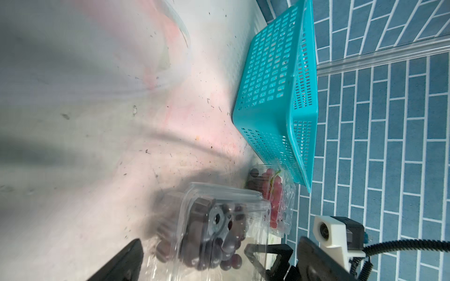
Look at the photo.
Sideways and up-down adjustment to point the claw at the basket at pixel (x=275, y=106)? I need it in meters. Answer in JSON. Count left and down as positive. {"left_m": -0.073, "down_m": -0.042}
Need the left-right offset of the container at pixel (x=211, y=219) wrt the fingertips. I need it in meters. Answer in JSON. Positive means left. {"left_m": 0.008}
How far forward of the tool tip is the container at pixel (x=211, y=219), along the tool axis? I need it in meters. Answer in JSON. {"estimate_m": 0.045}
